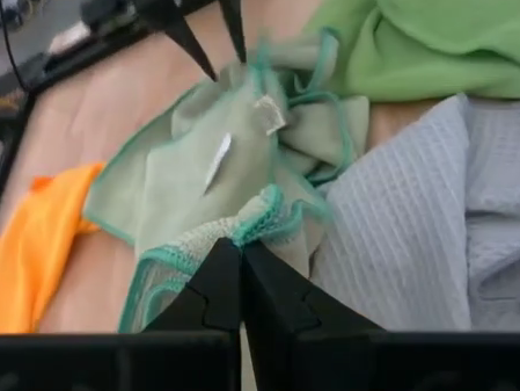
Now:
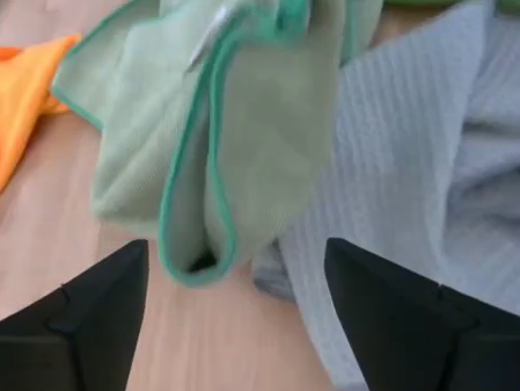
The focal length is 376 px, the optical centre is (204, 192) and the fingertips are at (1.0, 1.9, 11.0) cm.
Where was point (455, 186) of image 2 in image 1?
[473, 277]
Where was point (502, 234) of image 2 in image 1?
out of view
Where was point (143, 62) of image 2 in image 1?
[164, 182]
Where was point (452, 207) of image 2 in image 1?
[474, 297]
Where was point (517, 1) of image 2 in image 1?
[488, 92]
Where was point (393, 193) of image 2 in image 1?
[414, 287]
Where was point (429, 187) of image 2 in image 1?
[446, 280]
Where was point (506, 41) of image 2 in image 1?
[488, 127]
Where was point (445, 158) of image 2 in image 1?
[455, 251]
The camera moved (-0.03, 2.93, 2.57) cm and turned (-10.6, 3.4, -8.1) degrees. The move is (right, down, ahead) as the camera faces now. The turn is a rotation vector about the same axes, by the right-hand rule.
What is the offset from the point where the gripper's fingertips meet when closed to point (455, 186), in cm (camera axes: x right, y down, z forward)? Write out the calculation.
Match in image 1: (473, 277)
Lens distortion: small
With the camera's turn undone = (473, 277) rotated by (10.6, -3.4, 8.1) degrees = (424, 237)
Disparity in y = 237 - 186 = 51 px
Pixels from centre = 237 - 192 = 45 px
Depth = (focal length * move down - pixels from centre * move ahead) / disparity = (376 * 2.93 - 45 * 2.57) / 51 = (1101.68 - 115.65) / 51 = 986.03 / 51 = 19.3 cm
Right of the camera: about 13.1 cm
Down from the camera: about -0.3 cm
From the fingertips = (right, down, depth) - fingertips = (13.1, -0.3, 19.3) - (1.0, 1.9, 11.0) = (12.1, -2.2, 8.3) cm
If I closed now, would that point be between the fingertips? no
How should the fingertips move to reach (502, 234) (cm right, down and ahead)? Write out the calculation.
Match in image 1: out of view, so can't triangulate
Depth by eye: about 18.4 cm
Right of the camera: about 14.8 cm
Down from the camera: about 2.1 cm
From the fingertips = (right, down, depth) - fingertips = (14.8, 2.1, 18.4) - (1.0, 1.9, 11.0) = (13.8, 0.2, 7.4) cm
If I closed now, would that point be between the fingertips? no
